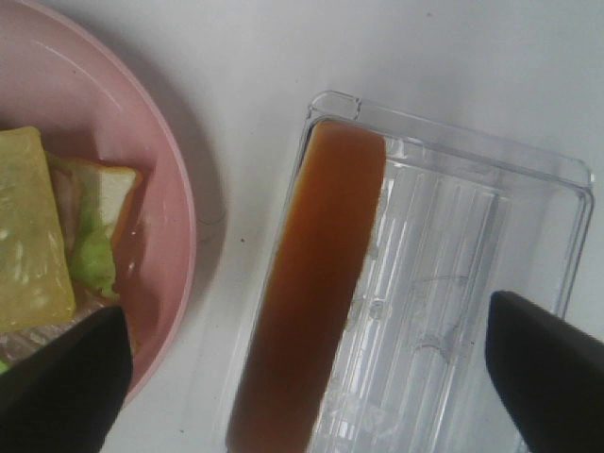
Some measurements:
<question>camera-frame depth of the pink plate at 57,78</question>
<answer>Roughly 23.0 cm.</answer>
